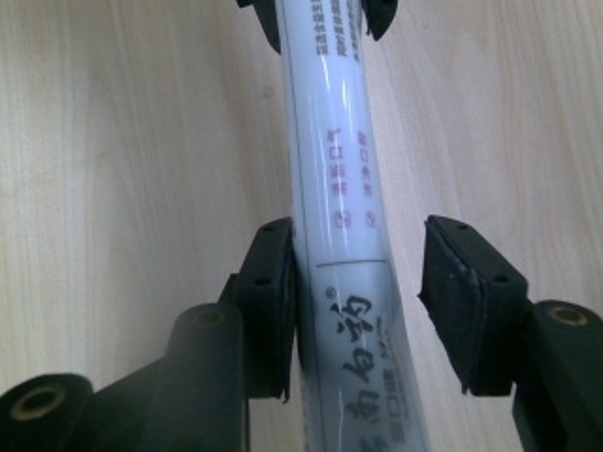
- Could you tell me how far apart pixel (183,424) and pixel (181,358) really are? Answer in centimetres.
- I'd say 1.4cm.
- Camera distance of pixel (345,349)? Answer in centimetres.
- Roughly 9.3cm.
- Which has the larger distance to the camera, pixel (106,371) or pixel (183,424)?
- Pixel (106,371), by depth.
- What's the depth of pixel (181,358) in this frame? Answer in centimetres.
- Depth: 6.2cm.
- Check if pixel (189,245) is closer to camera than pixel (362,110). Write 1 for yes and 0 for no.
- 0
- Along the viewing direction, how far away is pixel (560,262)? Answer in centimetres.
- Estimated at 18.6cm.
